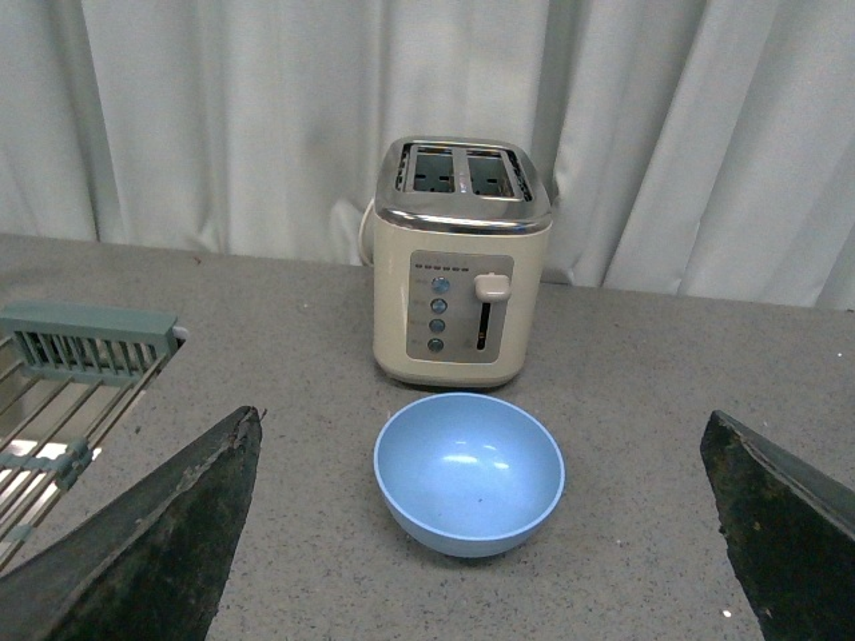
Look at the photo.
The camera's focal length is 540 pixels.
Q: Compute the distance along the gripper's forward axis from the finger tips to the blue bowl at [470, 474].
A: approx. 9.3 inches
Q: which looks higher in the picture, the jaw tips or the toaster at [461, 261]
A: the toaster at [461, 261]
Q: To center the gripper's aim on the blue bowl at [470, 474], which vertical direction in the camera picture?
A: down
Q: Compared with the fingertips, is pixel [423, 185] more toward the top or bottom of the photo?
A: top
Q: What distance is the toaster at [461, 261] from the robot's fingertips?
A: approx. 13.2 inches
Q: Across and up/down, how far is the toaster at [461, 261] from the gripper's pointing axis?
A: right 0.7 inches; down 4.0 inches
